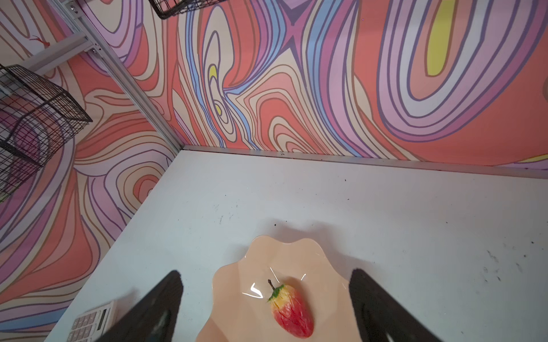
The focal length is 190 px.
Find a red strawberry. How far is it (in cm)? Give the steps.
Position in the image: (292, 311)
Endpoints: (273, 316), (304, 299)
Span in pixels = √((304 − 273)² + (316 − 299)²) = 35 px
Actual span ≈ 5.3 cm
Distance = focal length × actual span ÷ span in pixels = 190 × 5.3 ÷ 35 = 28.8 cm
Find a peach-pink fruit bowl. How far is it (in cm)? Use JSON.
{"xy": [237, 275], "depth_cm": 35.0}
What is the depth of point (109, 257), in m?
0.52
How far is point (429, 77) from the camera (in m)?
0.33
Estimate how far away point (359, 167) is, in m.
0.46
